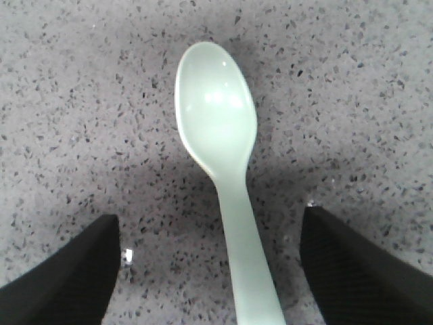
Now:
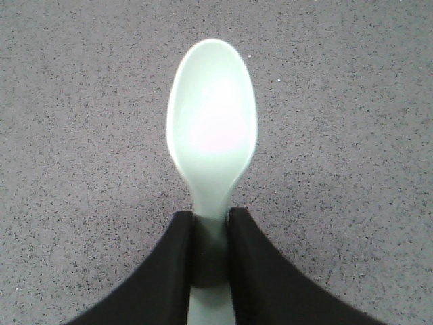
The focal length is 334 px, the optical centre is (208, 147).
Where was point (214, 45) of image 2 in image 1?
moved
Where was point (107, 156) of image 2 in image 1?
out of view
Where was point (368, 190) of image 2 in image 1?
out of view
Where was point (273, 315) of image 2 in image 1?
on the gripper
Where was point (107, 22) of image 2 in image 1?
out of view
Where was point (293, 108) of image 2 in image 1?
[421, 31]
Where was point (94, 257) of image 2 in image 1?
out of view
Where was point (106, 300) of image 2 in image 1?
on the gripper
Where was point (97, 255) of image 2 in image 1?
out of view
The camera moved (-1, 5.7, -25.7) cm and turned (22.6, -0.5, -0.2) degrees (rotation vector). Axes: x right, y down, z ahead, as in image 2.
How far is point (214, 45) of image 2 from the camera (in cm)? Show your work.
Same point in image 1: it moved, so can't triangulate
Estimated depth ≈ 11.8 cm
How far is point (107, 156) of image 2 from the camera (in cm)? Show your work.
Same point in image 1: out of view, so can't triangulate
Estimated depth ≈ 39.6 cm
